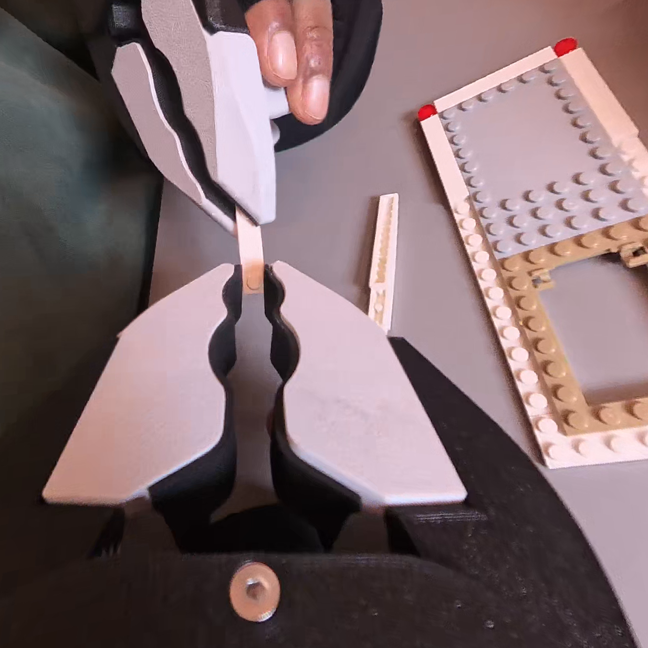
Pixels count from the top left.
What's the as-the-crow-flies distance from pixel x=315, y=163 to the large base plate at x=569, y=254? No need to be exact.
Approx. 5 inches.
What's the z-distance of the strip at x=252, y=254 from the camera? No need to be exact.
Approx. 6 inches.
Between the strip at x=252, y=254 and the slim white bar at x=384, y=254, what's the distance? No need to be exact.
Approx. 3 inches.
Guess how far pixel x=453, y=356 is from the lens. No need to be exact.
Approx. 7 inches.
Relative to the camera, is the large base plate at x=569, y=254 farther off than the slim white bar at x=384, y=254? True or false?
False.
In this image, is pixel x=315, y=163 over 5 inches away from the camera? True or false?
True.
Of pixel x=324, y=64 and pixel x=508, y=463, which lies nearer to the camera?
Pixel x=508, y=463.
